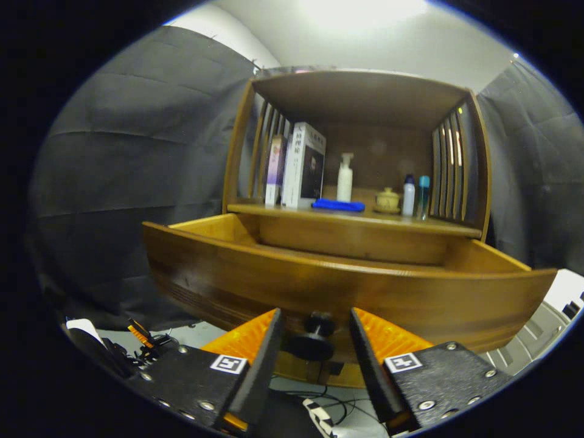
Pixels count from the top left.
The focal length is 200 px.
Let me know the depth of the wooden countertop at 436,226. Use m. Number only. 0.296
What is the distance between the white pump bottle at 345,177 and the teal bottle at 424,195, measured point to point? Use m. Number only. 0.253
How far is the surface at 468,305 from where the picture was taken? Use m. Number only. 0.115
What's the distance from my viewpoint to the brown wooden cabinet at 361,97? Use m. Number only. 0.442
camera to the teal bottle at 424,195 distance pls
Use m. Number only. 0.503
What depth would a depth sensor at the camera report for the white pump bottle at 345,177? Use m. Number only. 0.583
Measure the straight-line distance from the wooden countertop at 436,226 to the surface at 468,305. Use m. Number only. 0.220
